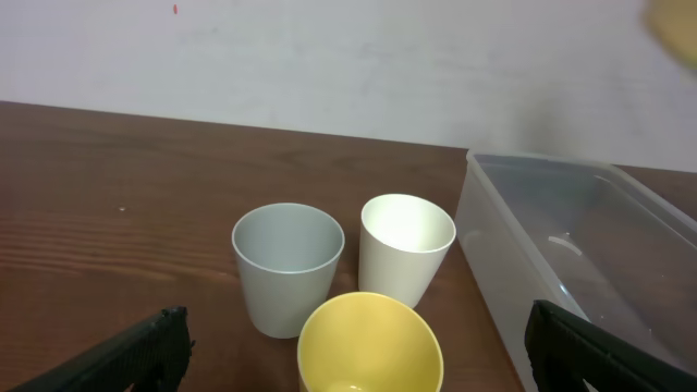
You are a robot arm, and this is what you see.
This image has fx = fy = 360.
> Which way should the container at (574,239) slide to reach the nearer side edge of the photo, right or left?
right
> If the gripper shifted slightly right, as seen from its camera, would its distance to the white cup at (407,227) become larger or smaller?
smaller
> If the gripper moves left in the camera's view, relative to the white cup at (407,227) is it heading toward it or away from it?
away from it
